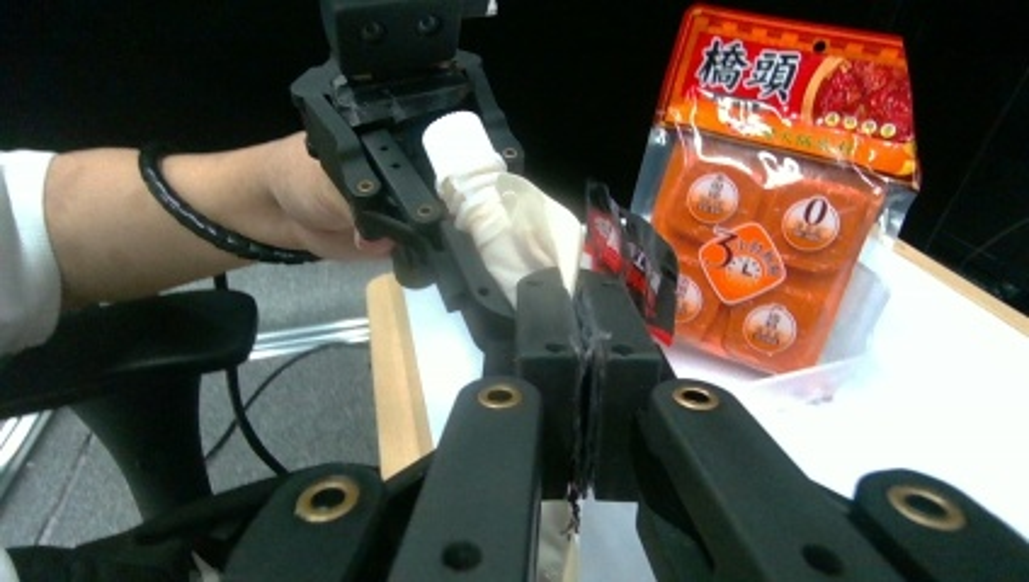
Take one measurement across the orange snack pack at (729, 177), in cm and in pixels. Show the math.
Physical size ≈ 16.2 cm
Edge pixels: (647, 156), (877, 216)
Apparent size = √((877 - 647)² + (216 - 156)²) = 238 px
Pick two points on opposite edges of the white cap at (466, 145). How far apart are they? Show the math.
Physical size ≈ 1.6 cm
Edge pixels: (430, 158), (488, 138)
Apparent size = √((488 - 430)² + (158 - 138)²) = 61 px
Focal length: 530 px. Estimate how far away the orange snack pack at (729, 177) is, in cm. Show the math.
Distance from the camera = focal length × physical size / apparent size = 530 × 16.2 / 238 = 36.1 cm
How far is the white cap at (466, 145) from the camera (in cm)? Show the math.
Distance from the camera = focal length × physical size / apparent size = 530 × 1.6 / 61 = 13.9 cm
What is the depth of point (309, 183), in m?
0.224
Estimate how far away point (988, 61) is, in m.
1.209
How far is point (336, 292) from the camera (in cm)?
158.5
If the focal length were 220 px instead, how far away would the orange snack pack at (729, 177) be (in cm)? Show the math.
Distance from the camera = focal length × physical size / apparent size = 220 × 16.2 / 238 = 15.0 cm
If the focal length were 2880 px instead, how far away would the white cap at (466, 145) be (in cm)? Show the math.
Distance from the camera = focal length × physical size / apparent size = 2880 × 1.6 / 61 = 75.5 cm
